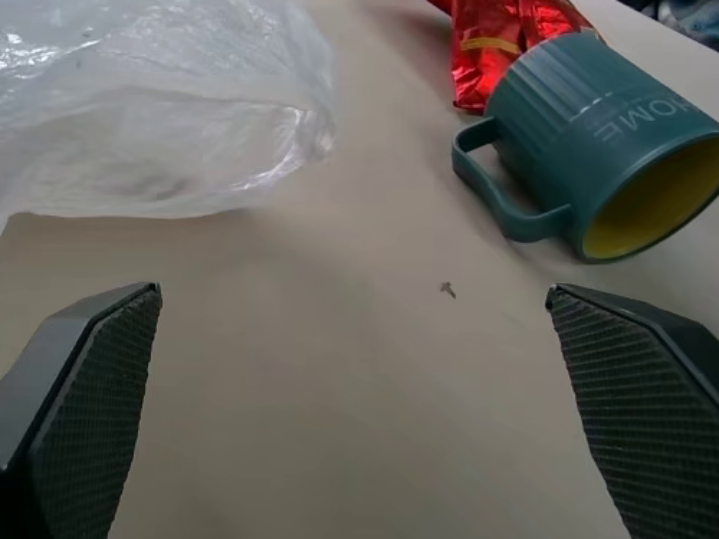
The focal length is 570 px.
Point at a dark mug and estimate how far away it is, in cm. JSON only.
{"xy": [619, 161], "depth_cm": 20.5}
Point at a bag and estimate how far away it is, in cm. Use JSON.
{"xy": [504, 7], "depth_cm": 32.4}
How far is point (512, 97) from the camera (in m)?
0.25
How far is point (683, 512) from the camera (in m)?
0.07
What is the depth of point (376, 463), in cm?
14.3
